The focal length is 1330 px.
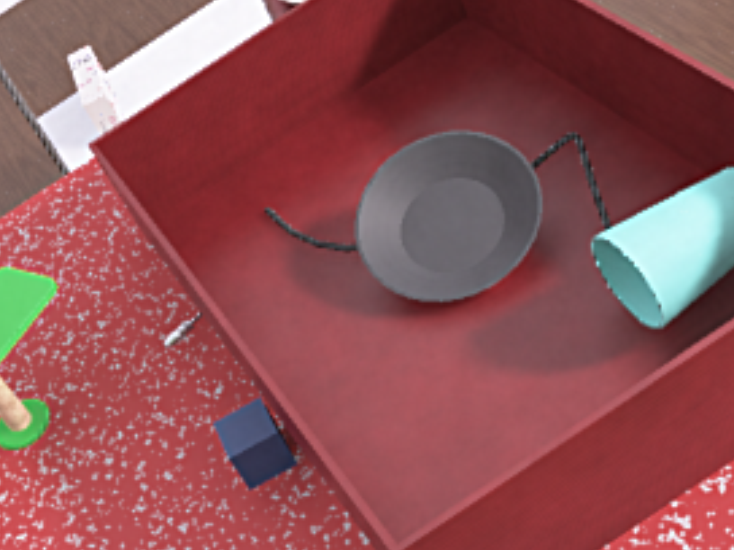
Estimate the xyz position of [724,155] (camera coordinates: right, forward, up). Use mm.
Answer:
(271, 1075, 90)

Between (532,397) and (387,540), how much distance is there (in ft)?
0.772

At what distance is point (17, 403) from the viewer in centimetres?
116.5

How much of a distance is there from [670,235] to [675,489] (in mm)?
183

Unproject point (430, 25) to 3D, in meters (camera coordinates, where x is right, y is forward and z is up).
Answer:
(0.061, 1.370, 0.249)

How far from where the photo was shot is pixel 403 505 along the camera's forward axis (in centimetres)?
98.6

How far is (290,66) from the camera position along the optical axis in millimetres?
1313

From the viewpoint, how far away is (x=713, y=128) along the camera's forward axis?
1064 millimetres

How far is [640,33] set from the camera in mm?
1082

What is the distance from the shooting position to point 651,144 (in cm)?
116.7

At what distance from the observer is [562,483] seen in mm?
855

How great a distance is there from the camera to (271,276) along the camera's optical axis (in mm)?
1214

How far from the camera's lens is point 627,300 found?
3.430ft

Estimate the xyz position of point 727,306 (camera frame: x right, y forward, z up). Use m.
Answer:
(0.261, 1.020, -0.024)
